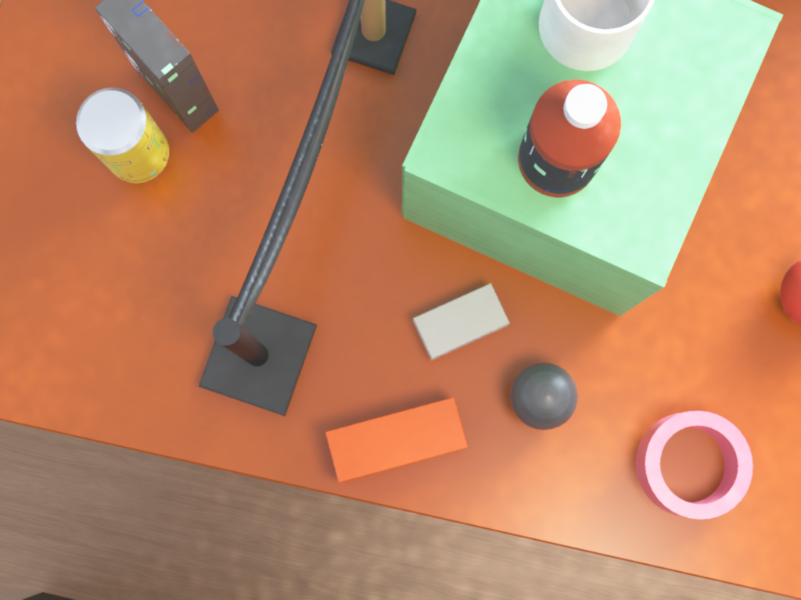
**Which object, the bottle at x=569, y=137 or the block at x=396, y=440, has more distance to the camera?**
block

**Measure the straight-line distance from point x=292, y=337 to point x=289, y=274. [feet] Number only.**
0.2

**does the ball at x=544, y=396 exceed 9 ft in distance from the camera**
No

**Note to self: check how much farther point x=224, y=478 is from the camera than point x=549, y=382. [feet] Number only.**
2.8

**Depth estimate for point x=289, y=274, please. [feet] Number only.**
4.0

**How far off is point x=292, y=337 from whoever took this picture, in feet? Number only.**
3.9

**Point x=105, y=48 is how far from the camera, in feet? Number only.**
4.1

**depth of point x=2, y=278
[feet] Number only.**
4.0

